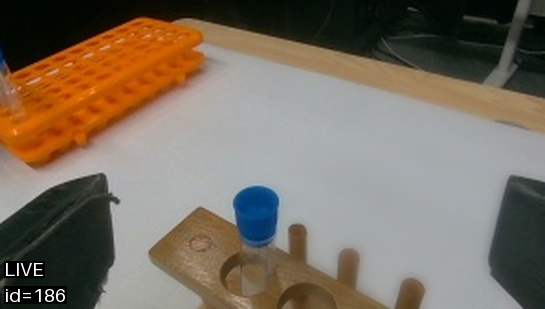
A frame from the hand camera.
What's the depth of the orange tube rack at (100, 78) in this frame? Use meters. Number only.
0.410
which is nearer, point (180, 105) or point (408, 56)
point (180, 105)
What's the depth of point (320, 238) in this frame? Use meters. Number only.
0.284
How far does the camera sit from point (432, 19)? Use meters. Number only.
1.804
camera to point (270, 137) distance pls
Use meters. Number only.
0.382
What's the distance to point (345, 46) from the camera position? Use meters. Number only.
1.681
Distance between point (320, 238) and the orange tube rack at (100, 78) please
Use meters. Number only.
0.283
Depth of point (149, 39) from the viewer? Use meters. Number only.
0.474
